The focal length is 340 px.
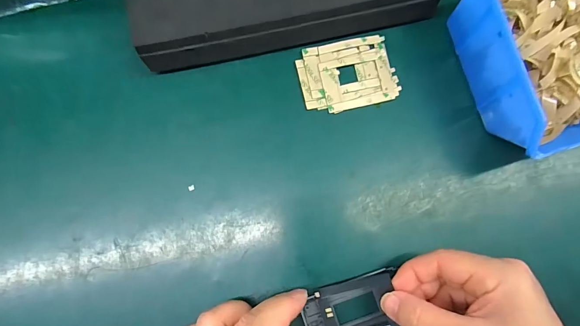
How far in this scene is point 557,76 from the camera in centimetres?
21.9

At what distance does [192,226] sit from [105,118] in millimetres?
106

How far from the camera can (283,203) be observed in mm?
254

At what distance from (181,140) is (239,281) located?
11.3 cm

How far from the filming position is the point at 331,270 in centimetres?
24.7

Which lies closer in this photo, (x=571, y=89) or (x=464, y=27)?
(x=571, y=89)

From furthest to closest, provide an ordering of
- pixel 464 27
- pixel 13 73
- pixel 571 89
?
1. pixel 13 73
2. pixel 464 27
3. pixel 571 89

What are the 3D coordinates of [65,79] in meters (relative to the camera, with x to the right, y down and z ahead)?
(-0.169, -0.062, 0.274)

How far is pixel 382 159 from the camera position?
0.848 ft

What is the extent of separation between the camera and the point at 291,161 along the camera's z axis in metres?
0.259

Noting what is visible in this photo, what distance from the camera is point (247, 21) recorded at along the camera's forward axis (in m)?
0.241

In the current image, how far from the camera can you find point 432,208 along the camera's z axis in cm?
25.0

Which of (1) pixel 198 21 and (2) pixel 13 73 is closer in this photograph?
(1) pixel 198 21

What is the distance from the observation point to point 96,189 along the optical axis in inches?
10.21

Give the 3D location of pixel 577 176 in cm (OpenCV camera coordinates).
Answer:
(22.0, 1.1, 25.5)

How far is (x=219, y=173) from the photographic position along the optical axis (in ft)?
0.850

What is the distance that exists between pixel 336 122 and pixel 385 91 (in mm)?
45

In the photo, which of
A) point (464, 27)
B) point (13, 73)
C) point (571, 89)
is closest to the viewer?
point (571, 89)

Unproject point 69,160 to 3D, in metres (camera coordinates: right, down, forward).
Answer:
(-0.164, -0.001, 0.264)

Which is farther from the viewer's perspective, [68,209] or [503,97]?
[68,209]

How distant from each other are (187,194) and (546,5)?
275 millimetres

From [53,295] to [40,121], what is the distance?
12.8 centimetres

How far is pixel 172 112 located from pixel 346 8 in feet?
0.483
